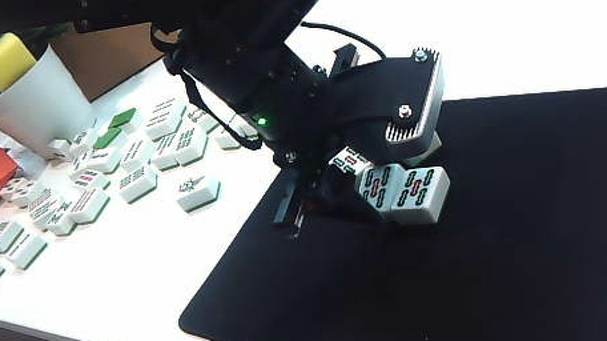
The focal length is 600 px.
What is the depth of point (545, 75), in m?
0.523
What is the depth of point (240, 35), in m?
0.373
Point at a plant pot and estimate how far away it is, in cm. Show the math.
Pixel: (44, 108)
Edges: (11, 136), (74, 83)
Span in pixels = √((74 - 11)² + (136 - 83)²) = 82 px
Real span ≈ 13.2 cm
Distance = focal length · real span / span in pixels = 600 · 13.2 / 82 = 96.6 cm
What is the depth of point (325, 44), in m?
0.788
